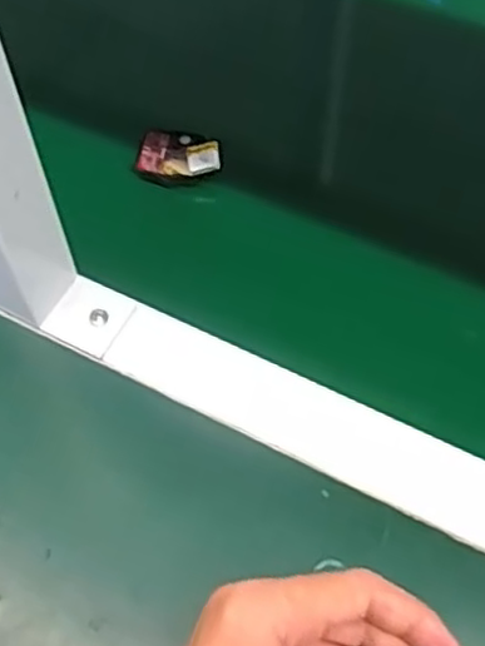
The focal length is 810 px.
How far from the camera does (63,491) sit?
0.403 metres

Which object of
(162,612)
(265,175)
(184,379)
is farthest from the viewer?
(265,175)

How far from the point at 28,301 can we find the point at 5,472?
8.7 centimetres

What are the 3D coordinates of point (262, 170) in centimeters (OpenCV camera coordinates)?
(1.9, -14.9, 78.5)

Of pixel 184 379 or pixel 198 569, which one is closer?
pixel 198 569

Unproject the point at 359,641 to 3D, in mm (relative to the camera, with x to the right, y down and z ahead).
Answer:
(45, 124, 336)

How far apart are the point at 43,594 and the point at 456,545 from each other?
0.626 feet

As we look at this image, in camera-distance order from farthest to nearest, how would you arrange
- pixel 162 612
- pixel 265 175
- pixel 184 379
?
pixel 265 175
pixel 184 379
pixel 162 612

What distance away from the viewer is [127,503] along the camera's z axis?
39.9 cm

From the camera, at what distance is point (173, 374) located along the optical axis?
0.436 metres

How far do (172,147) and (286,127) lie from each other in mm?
301

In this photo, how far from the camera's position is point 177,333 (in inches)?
17.69

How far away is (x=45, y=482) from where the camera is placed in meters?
0.404

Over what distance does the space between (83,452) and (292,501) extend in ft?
0.346

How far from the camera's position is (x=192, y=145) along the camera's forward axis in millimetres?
491

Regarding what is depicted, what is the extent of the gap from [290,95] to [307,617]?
55.0cm

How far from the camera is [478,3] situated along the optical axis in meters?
0.566

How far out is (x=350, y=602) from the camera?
1.053ft

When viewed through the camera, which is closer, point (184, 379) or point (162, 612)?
point (162, 612)

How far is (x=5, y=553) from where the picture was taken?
1.279ft

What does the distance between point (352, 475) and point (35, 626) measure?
163mm

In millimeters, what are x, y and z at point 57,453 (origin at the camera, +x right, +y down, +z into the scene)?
(-93, 65, 411)

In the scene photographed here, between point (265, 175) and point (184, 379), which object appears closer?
point (184, 379)
